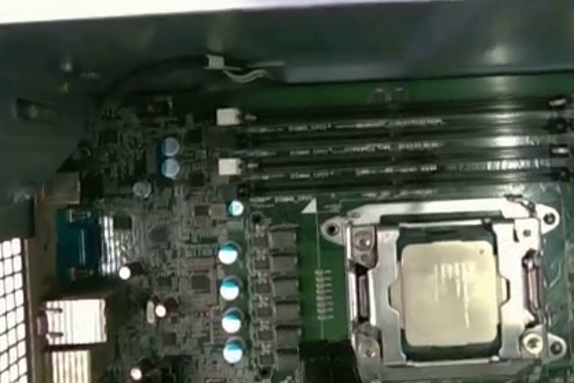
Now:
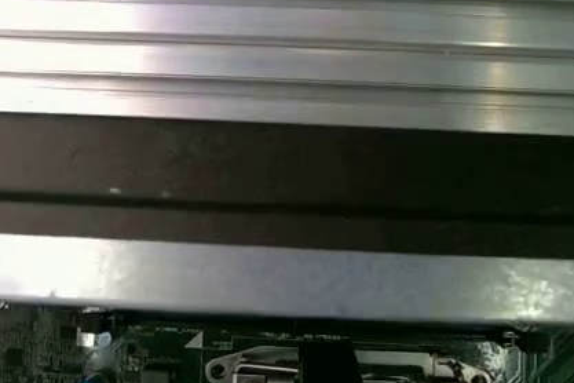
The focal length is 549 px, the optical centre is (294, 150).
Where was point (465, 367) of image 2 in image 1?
[538, 205]
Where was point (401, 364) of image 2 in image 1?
[483, 209]
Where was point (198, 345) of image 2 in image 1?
[313, 210]
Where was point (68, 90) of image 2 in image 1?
hidden
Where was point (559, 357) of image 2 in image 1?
out of view
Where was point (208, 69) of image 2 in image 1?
out of view
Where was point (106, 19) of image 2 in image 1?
out of view
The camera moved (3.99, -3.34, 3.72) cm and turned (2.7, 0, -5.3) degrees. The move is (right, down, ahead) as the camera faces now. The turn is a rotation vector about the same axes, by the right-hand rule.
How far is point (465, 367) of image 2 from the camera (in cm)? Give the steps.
Same point in image 1: (538, 205)
Lens distortion: small
With the camera's turn undone = (538, 205) rotated by (-2.7, 0, 5.3) degrees = (532, 254)
Disparity in y = 254 − 367 = -113 px
Pixels from centre = 254 − 150 = 104 px
Depth = (focal length × move down − pixels from centre × move ahead) ÷ disparity = (549 × (-3.34) − 104 × 3.72) ÷ (-113) = (-1833.66 − 386.88) ÷ (-113) = -2220.54 ÷ (-113) = 19.7 cm
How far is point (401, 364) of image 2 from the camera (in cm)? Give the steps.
Same point in image 1: (483, 209)
Lens distortion: small
With the camera's turn undone = (483, 209) rotated by (-2.7, 0, 5.3) degrees = (477, 253)
Disparity in y = 253 − 364 = -111 px
Pixels from centre = 253 − 150 = 103 px
Depth = (focal length × move down − pixels from centre × move ahead) ÷ disparity = (549 × (-3.34) − 103 × 3.72) ÷ (-111) = (-1833.66 − 383.16) ÷ (-111) = -2216.82 ÷ (-111) = 20.0 cm
